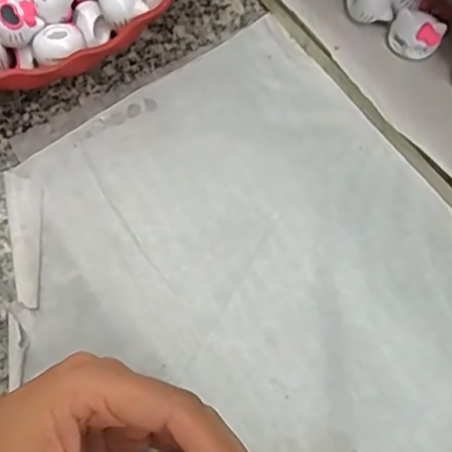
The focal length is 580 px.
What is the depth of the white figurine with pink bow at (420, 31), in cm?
29.6
